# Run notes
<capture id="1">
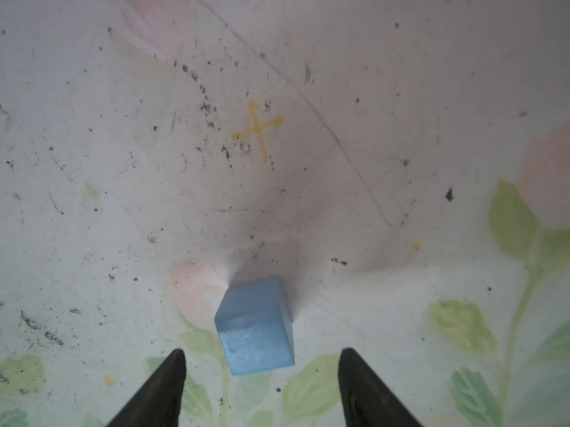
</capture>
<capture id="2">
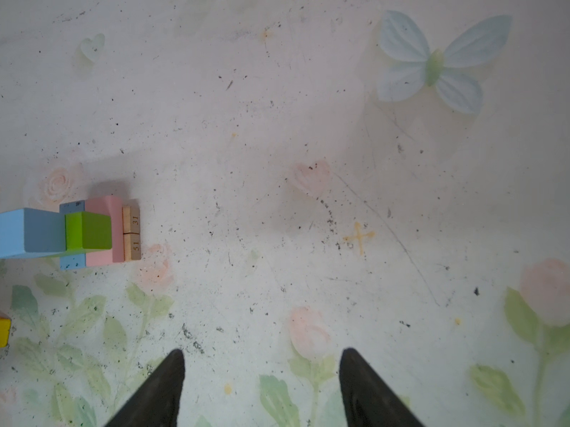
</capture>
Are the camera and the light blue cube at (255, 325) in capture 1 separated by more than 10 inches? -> no
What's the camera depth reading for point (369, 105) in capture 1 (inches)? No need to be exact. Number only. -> 5
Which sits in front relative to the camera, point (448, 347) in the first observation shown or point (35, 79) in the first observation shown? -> point (35, 79) in the first observation shown
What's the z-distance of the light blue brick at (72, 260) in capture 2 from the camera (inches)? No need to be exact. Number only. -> 8
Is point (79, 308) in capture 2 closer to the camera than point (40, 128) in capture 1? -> no
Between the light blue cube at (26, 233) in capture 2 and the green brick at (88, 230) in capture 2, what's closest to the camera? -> light blue cube
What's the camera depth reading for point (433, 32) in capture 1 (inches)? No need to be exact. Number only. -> 4
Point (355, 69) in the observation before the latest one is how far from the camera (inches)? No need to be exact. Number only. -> 4
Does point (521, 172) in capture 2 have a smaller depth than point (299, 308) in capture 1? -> no
